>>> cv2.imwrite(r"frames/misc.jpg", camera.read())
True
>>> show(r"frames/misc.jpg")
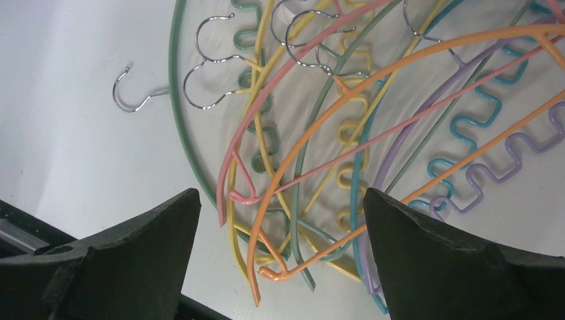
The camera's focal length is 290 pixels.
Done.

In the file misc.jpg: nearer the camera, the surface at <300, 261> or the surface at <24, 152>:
The surface at <300, 261>
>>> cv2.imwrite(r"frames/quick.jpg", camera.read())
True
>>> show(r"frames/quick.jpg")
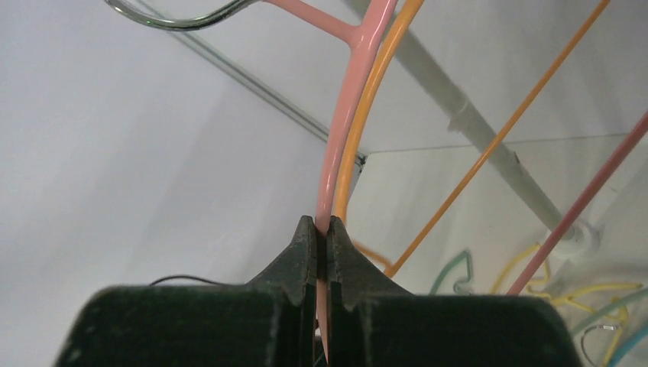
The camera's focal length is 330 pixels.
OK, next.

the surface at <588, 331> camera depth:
41.5cm
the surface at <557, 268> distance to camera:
46.9cm
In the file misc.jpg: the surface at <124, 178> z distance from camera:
36.4cm
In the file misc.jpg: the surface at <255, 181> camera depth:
33.4cm
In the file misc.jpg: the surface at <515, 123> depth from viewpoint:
28.4cm
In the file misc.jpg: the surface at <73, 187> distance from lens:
37.7cm
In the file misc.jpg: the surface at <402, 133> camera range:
29.8cm
